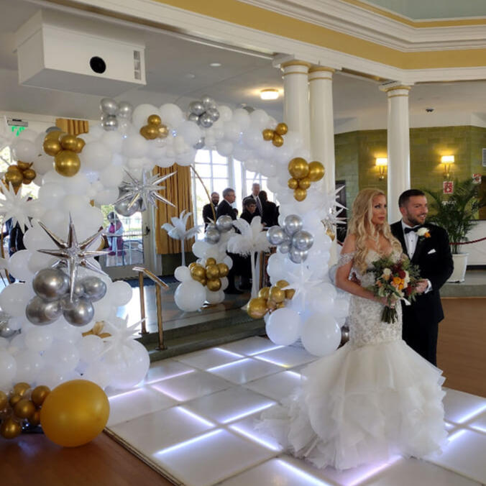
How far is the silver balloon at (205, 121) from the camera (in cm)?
464.8
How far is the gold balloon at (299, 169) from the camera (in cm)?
507.8
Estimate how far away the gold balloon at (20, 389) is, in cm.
357.2
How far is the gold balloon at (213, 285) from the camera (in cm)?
671.5
